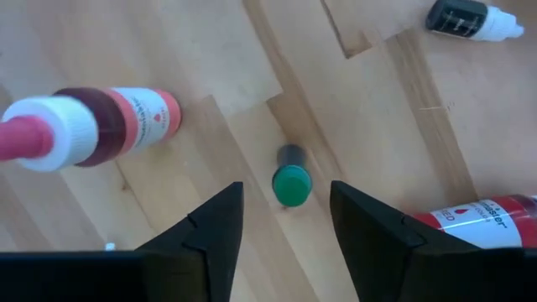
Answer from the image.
Prompt: From the camera's view, can you rule out the green cap at 291,179 being to the right of the pink bottle at 80,126?
Response: No

Prompt: If the green cap at 291,179 were knocked directly away from the pink bottle at 80,126, would it slide toward the left or right edge of the picture?
Response: Right

